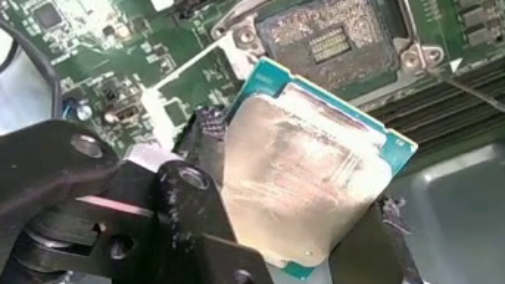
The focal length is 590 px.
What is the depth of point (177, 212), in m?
0.101
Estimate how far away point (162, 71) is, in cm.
30.5
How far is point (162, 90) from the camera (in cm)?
31.1
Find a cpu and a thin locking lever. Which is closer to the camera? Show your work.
Cpu: pixel (306, 180), depth ≈ 14.6 cm
Thin locking lever: pixel (489, 97), depth ≈ 30.7 cm
Depths: 14.6 < 30.7
Closer: cpu
